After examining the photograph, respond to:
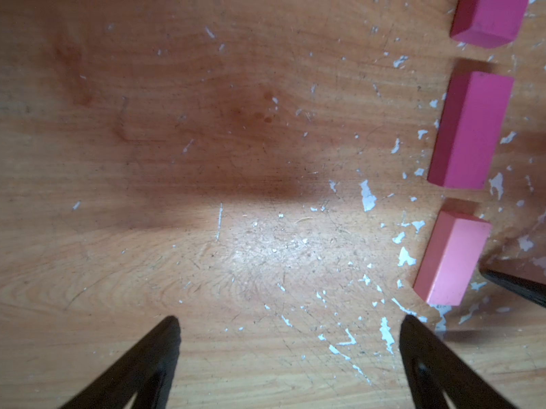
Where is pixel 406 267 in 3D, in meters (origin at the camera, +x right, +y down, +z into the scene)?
(0.097, 0.042, 0.160)

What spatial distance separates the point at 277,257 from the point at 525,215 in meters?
0.18

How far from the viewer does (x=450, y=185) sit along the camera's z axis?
128 millimetres

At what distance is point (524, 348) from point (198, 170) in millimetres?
315

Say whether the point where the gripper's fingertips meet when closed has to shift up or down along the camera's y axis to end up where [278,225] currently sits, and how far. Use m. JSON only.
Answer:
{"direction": "up", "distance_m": 0.036}

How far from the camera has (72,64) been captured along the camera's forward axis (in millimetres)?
111

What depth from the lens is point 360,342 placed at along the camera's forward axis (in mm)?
176

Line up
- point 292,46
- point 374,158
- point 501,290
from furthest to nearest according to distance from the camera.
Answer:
point 501,290 → point 374,158 → point 292,46

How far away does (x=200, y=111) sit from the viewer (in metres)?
0.12

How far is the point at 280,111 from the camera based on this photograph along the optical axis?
0.12 metres

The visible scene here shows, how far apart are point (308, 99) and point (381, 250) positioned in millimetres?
105

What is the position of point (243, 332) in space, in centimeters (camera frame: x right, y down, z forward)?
(-2.0, 8.3, 16.3)

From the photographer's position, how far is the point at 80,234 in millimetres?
135

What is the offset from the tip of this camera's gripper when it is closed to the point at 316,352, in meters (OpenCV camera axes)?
(0.027, 0.057, 0.078)

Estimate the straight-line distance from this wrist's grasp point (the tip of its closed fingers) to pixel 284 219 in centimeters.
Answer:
6.0

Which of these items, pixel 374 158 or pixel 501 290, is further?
pixel 501 290

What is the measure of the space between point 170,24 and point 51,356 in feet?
0.64

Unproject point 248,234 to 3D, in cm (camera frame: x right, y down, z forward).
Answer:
(-1.4, 1.7, 14.2)

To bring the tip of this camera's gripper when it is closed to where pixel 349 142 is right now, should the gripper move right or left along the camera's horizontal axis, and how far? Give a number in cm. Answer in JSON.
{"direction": "right", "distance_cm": 3.8}

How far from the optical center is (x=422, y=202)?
146mm

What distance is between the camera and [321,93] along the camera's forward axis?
12.2cm

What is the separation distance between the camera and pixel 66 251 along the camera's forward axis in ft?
0.45

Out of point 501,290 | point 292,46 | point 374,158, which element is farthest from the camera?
point 501,290

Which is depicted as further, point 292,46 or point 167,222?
point 167,222

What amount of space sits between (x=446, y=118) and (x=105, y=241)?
0.21m

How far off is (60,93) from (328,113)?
5.18 inches
